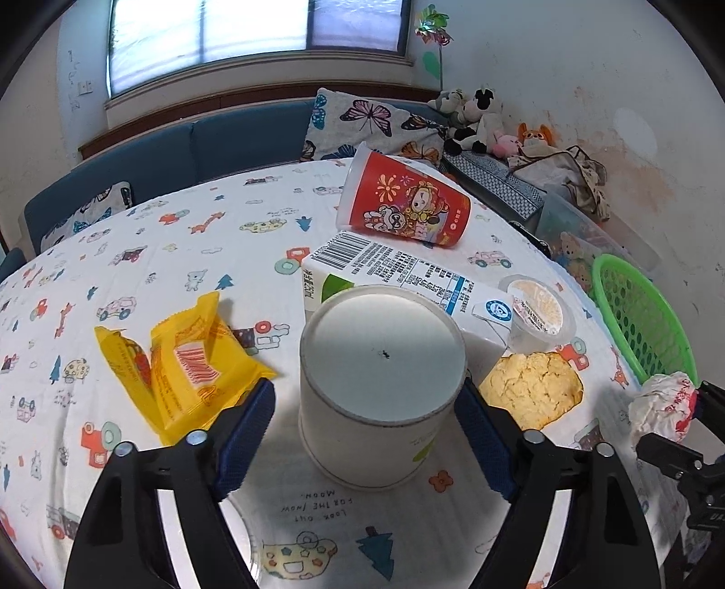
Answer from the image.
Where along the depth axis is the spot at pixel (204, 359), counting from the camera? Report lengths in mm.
I'd say 143 mm.

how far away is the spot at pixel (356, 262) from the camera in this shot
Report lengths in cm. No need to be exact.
14 cm from the camera.

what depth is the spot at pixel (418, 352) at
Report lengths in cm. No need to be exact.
9 cm from the camera.

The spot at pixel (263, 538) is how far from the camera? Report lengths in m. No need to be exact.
About 0.10 m.

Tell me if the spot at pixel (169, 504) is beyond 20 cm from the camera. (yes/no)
No.

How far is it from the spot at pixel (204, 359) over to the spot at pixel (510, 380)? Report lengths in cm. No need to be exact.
Roughly 19 cm in a straight line.

